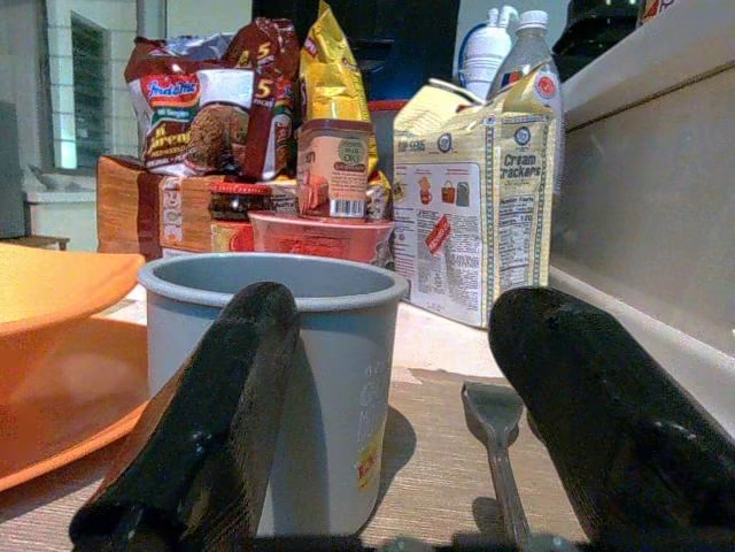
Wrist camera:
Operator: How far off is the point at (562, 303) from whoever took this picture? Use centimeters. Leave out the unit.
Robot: 8.4
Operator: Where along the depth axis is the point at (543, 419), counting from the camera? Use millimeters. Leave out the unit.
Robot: 85
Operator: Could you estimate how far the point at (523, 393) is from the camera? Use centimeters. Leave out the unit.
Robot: 9.3
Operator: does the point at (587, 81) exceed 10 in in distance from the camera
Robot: yes
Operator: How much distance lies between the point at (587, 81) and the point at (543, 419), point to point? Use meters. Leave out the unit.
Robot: 0.408
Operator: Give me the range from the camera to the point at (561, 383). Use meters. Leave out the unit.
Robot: 0.077
